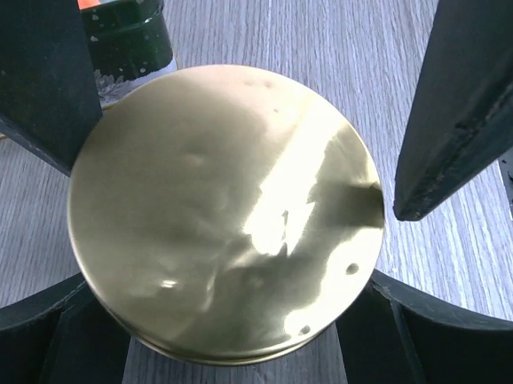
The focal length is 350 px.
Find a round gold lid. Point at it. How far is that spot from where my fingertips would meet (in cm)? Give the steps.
Where the fingertips would meet: at (234, 257), depth: about 14.9 cm
Round gold lid: at (226, 201), depth: about 9.0 cm
Forward = object depth - fingertip depth = 9.0 - 14.9 = -5.9 cm
Right of the fingertips: about -0.1 cm
Down from the fingertips: about -2.2 cm
Straight-line distance = sqrt(forward^2 + right^2 + down^2) = sqrt((-5.9)^2 + (-0.1)^2 + (-2.2)^2) = 6.3 cm
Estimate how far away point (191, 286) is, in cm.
8.3
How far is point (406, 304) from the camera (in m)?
0.086
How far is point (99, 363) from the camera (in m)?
0.103
